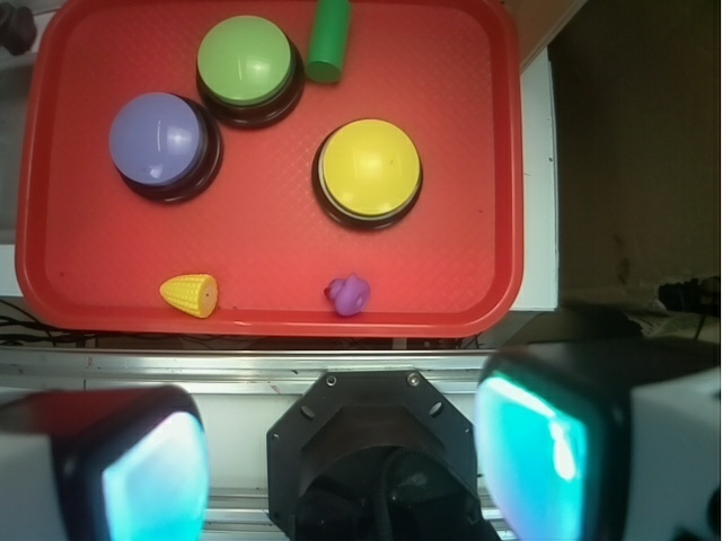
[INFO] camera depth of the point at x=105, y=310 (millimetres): 286
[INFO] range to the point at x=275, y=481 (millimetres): 254
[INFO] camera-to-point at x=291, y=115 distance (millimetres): 302
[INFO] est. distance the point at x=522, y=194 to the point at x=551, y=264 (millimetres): 67
